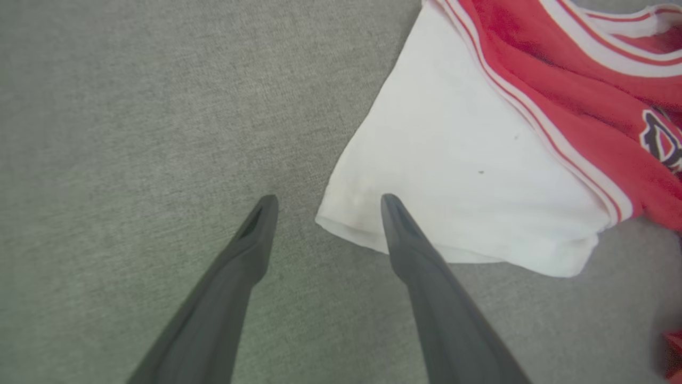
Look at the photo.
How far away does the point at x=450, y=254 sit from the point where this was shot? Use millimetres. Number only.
127
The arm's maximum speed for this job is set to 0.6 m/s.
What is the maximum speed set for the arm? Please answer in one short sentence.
The maximum speed is set to 0.6 m/s.
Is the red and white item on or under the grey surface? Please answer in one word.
On
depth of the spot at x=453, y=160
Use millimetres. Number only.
137
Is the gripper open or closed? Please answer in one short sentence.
The gripper is open.
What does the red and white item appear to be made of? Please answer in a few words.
Soft woven or knitted fabric
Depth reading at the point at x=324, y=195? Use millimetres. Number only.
126
